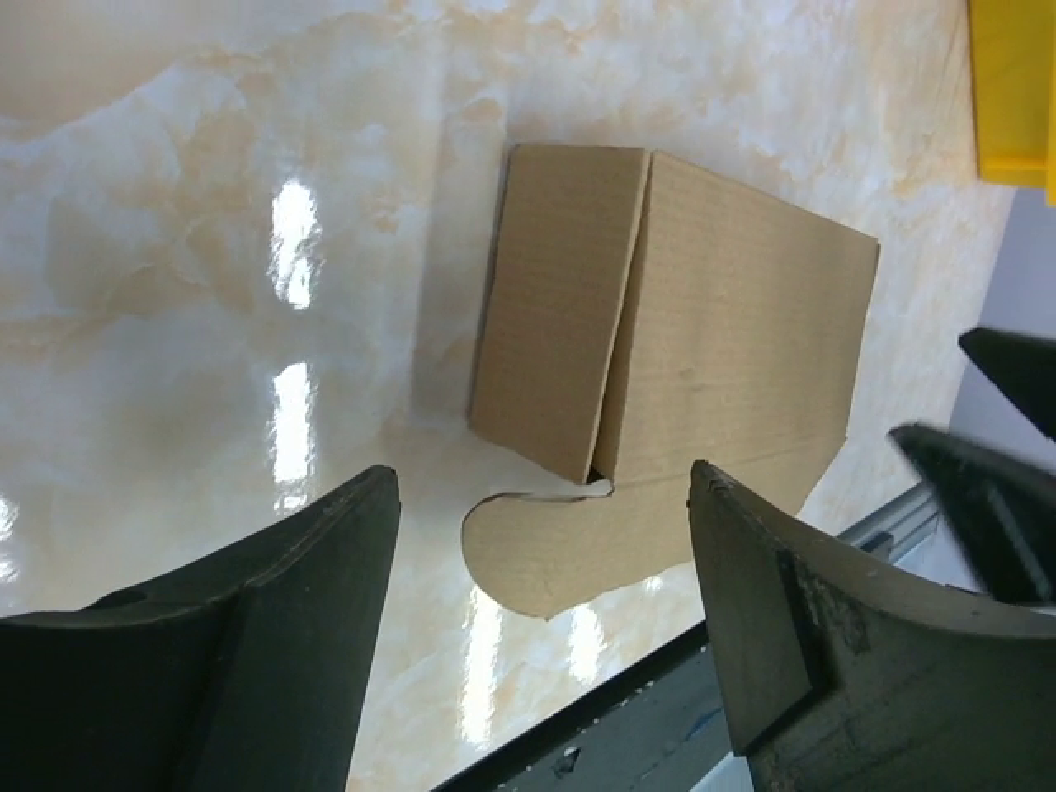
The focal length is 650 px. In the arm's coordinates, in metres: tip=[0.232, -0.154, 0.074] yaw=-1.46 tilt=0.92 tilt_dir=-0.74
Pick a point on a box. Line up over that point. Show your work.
Box: at (677, 312)
Spot straight below the gripper: (393, 414)
Gap right in the image: about 0.059 m
Gap up in the image: about 0.031 m
Image right, in the arm's axes = (cos(yaw), sin(yaw)) = (cos(-1.46), sin(-1.46)) = (0.111, -0.994)
Image up, in the arm's axes = (-sin(yaw), cos(yaw)) = (0.994, 0.111)
Move = gap right * image right + gap up * image up = 0.059 * (0.111, -0.994) + 0.031 * (0.994, 0.111) = (0.037, -0.055) m
Goal = tip + move = (0.232, -0.154) + (0.037, -0.055) = (0.269, -0.209) m
Distance to move = sqrt(0.037^2 + (-0.055)^2) = 0.066 m
Lined up already (within 0.02 m)? 0.066 >= 0.02, so no
